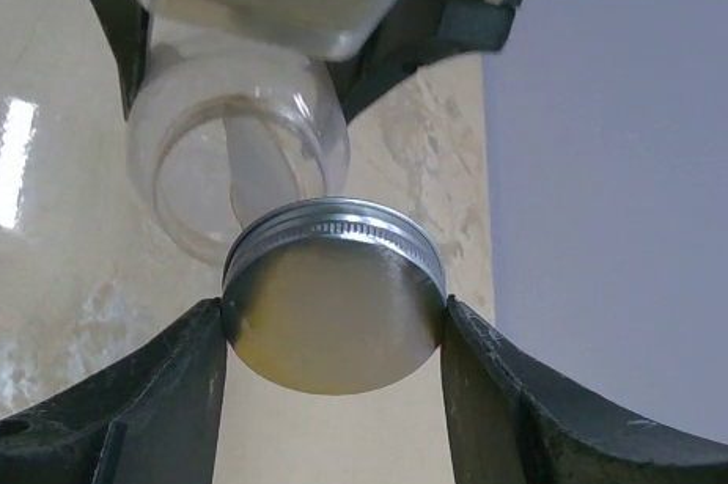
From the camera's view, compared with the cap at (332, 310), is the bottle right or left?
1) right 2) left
2) left
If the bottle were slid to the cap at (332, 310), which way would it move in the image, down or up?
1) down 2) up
1) down
